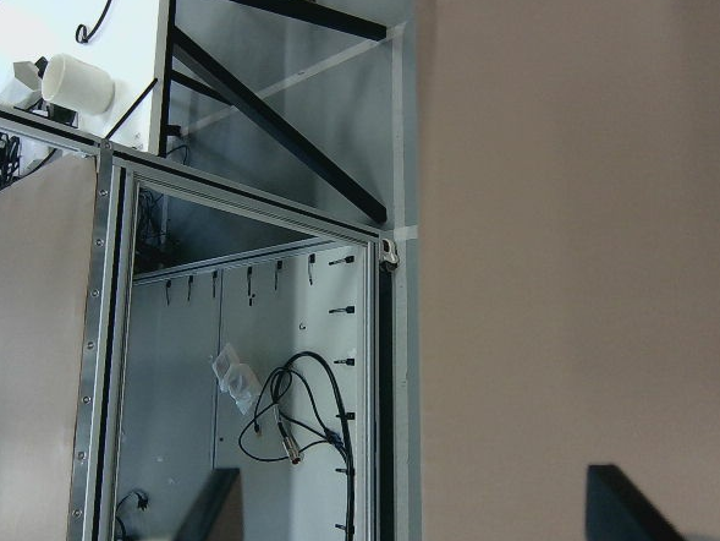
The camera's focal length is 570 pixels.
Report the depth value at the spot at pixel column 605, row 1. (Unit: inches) About 16.6 inches.
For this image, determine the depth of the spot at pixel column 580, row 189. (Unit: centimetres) I'd say 41.5 centimetres.
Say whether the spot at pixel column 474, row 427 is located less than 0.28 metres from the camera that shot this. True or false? False.
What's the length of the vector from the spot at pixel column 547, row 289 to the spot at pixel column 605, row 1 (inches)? 8.6 inches or so.
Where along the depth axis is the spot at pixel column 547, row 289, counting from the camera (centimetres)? Close to 42.0 centimetres.
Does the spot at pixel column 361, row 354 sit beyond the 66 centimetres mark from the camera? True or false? True.
